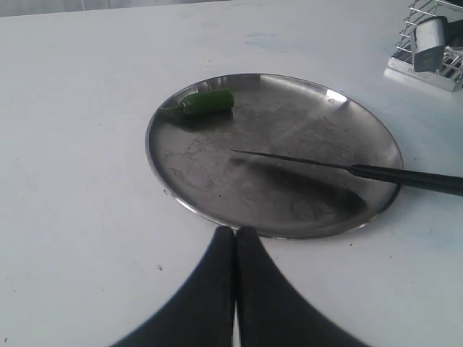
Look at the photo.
(1) Is the vegetable near (206, 103) less than 64 cm from the gripper's fingertips? Write 1 for yes and 0 for no.
Solution: 1
(2) Tell me the sideways offset of the knife near (347, 168) relative to the end effector. I need it in centimeters. Number only. Count right as positive.
Solution: +11.0
(3) the plate near (289, 108) less than 18 cm from the end effector fingertips
Write 1 for yes and 0 for no.
Solution: 0
(4) What is the remaining forward travel for the fingers to reach the knife near (347, 168)? I need it in centimeters. Number only.
Solution: 21.3
